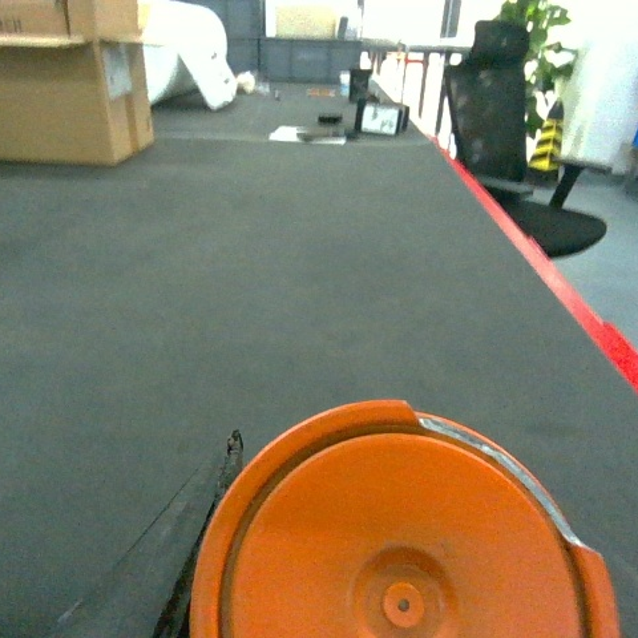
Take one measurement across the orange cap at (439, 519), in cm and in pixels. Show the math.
Actual span ≈ 4.4 cm
Opposite edges: (212, 519), (565, 519)
Apparent span = 565 - 212 = 353 px
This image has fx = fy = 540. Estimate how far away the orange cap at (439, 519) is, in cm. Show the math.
Distance from the camera = focal length × actual span / apparent span = 540 × 4.4 / 353 = 6.7 cm
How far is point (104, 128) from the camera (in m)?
1.13
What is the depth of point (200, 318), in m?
0.59
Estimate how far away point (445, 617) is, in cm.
6.4
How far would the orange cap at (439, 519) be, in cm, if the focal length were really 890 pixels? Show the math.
Distance from the camera = focal length × actual span / apparent span = 890 × 4.4 / 353 = 11.1 cm
